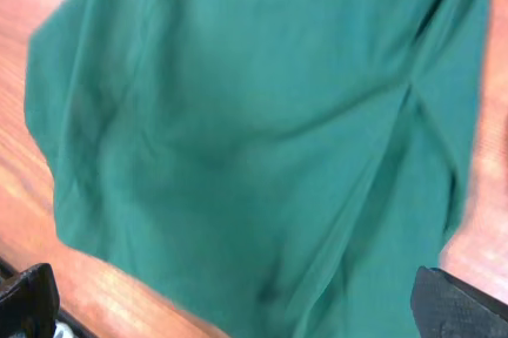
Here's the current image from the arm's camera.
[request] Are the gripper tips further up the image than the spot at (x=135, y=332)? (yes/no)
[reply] yes
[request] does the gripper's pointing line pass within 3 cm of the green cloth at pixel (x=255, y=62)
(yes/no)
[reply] yes
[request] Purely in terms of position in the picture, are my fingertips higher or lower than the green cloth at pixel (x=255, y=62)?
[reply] lower
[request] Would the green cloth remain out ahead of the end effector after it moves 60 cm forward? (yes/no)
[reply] no
